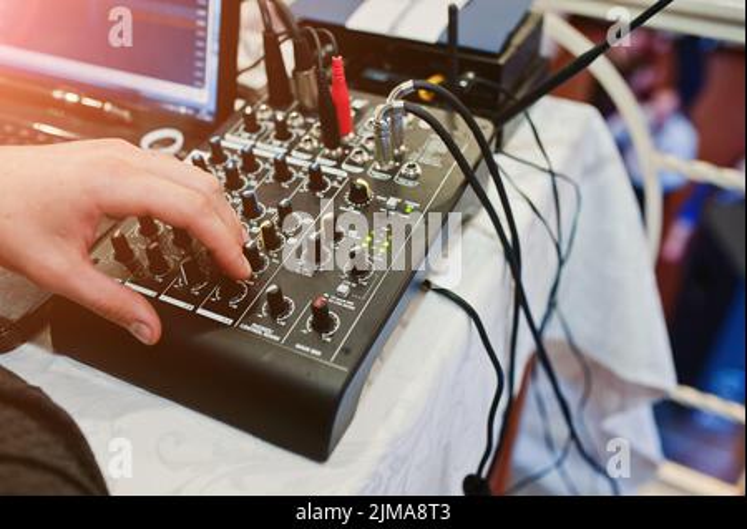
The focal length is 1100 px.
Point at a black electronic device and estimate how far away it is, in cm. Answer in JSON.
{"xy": [291, 299], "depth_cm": 61.2}
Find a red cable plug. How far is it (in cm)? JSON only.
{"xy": [341, 97], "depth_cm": 69.3}
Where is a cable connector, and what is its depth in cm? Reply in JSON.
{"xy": [327, 115], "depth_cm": 69.3}
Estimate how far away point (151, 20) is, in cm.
72.3
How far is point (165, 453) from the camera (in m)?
0.60
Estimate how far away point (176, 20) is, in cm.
71.6
